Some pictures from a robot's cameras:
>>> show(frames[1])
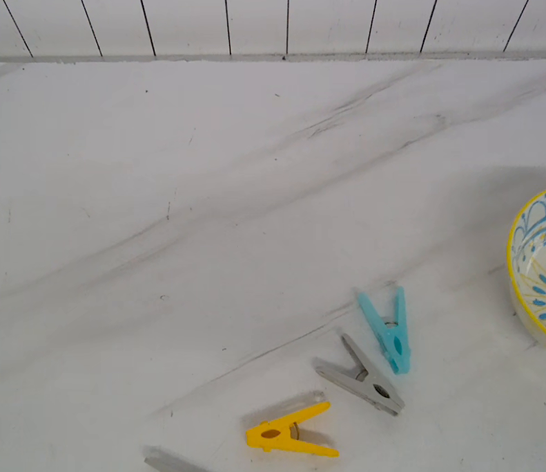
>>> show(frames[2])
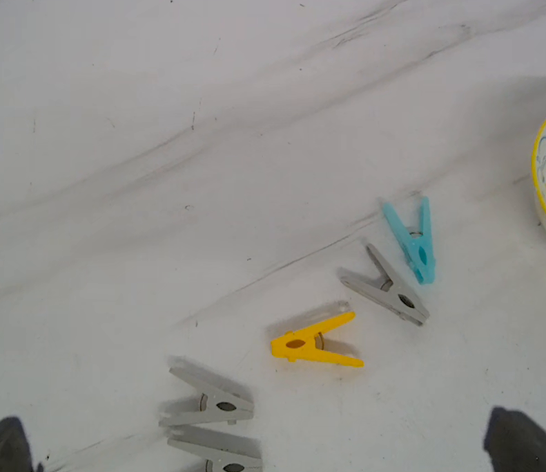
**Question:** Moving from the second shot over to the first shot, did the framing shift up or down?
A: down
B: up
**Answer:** B

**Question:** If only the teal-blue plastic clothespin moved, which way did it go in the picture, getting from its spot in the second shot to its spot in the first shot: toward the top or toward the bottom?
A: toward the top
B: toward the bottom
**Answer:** B

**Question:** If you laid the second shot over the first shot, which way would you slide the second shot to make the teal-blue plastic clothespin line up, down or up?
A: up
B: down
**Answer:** B

